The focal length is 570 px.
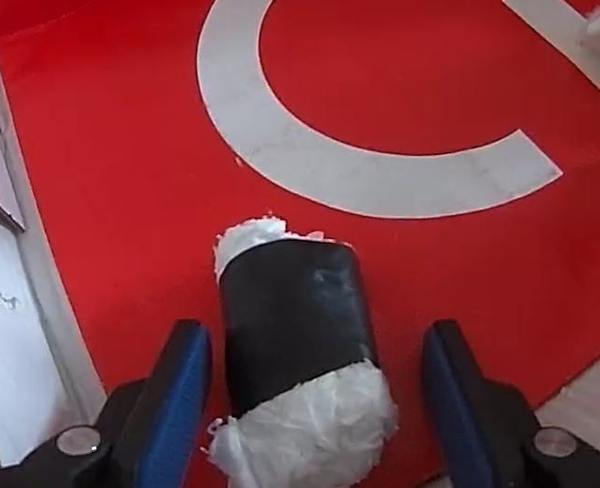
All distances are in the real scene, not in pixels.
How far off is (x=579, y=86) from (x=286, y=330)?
118mm

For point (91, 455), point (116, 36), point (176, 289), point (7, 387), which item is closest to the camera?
point (91, 455)

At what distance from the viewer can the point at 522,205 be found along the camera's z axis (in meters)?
0.142

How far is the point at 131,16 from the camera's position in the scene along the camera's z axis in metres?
0.182

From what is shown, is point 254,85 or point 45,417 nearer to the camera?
point 45,417

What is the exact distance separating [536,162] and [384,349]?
0.066 m

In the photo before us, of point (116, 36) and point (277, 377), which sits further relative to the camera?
point (116, 36)

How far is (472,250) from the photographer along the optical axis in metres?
0.138

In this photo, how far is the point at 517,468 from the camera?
2.96 inches

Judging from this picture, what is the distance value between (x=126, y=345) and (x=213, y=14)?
0.111 m

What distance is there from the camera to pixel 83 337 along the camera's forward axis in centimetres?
13.8

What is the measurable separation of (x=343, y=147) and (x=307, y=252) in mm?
44

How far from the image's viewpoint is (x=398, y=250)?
14.0cm

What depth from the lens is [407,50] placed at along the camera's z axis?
6.55 inches

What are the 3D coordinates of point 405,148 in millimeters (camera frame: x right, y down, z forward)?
(29, -26, 152)

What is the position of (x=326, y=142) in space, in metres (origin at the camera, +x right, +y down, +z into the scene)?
(0.007, -0.028, 0.155)

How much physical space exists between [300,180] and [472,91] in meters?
0.058

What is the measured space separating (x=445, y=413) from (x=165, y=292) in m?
0.075

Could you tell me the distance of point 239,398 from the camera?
110 mm

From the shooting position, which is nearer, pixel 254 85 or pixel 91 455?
pixel 91 455

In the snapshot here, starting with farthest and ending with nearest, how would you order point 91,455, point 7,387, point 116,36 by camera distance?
point 116,36
point 7,387
point 91,455

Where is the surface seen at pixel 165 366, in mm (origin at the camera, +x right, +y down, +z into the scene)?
(-25, 23, 103)

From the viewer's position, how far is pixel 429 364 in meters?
0.112
